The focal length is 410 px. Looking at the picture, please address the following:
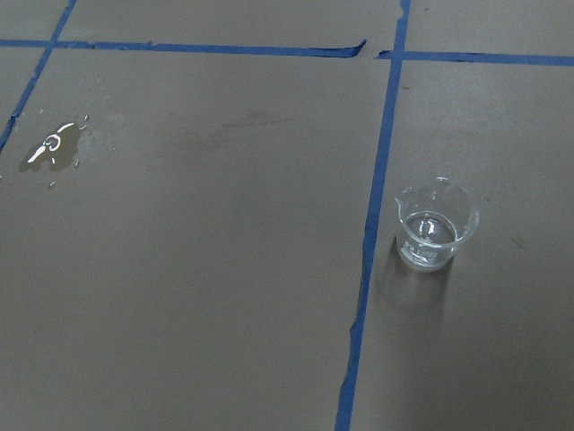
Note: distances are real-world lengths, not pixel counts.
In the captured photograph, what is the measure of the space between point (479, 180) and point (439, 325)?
0.12 m

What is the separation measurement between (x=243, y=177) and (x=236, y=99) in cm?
8.7

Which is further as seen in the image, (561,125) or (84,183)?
(84,183)

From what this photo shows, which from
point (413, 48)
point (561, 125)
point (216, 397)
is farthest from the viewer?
point (413, 48)

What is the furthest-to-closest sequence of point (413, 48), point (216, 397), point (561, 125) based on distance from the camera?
point (413, 48) → point (561, 125) → point (216, 397)

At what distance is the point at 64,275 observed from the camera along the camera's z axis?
367 millimetres

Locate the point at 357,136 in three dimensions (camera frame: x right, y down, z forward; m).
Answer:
(0.061, -0.069, 0.367)

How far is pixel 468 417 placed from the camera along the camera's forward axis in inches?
10.78

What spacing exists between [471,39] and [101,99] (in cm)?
37.3

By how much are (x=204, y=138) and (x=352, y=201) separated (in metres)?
0.15

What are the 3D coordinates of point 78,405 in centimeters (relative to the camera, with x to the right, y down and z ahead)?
(-16.3, 14.9, 32.1)

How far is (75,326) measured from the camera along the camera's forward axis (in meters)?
0.35

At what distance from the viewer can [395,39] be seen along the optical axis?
0.40 m

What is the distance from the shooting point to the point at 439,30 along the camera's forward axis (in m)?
0.39

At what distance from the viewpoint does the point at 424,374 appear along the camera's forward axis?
0.944 ft

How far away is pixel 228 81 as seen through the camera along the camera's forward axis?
41.7cm

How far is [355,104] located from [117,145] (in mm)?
235

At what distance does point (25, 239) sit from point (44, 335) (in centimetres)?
9.7

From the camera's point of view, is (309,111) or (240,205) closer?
(240,205)

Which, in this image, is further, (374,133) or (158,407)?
(374,133)

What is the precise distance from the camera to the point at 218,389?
1.011ft

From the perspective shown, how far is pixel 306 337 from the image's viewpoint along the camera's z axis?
0.31 meters

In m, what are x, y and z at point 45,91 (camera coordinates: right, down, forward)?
(-0.269, -0.136, 0.458)
